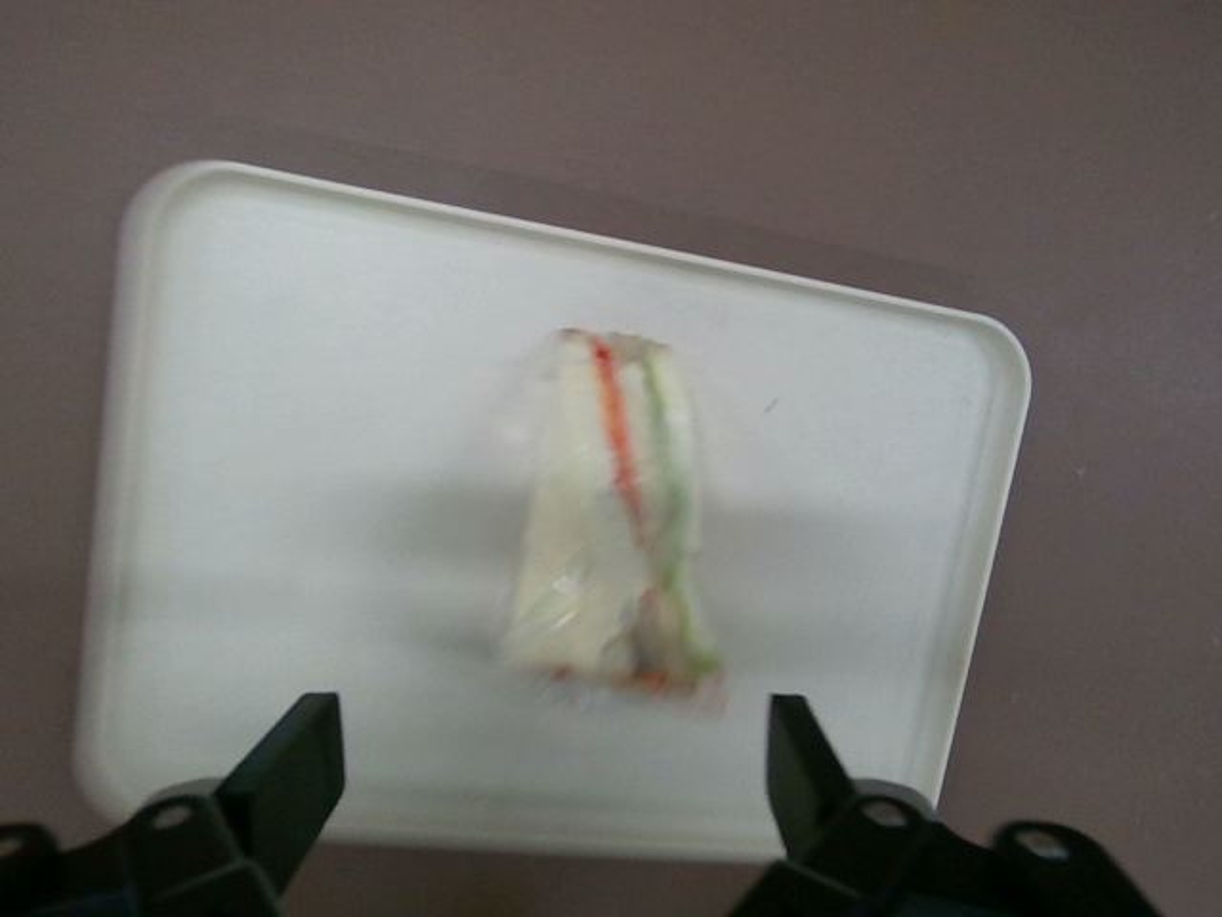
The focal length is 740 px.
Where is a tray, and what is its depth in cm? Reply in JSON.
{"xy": [289, 440], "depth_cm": 29.0}
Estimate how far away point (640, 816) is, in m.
0.336
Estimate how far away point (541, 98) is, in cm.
29.1
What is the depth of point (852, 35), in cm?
30.8
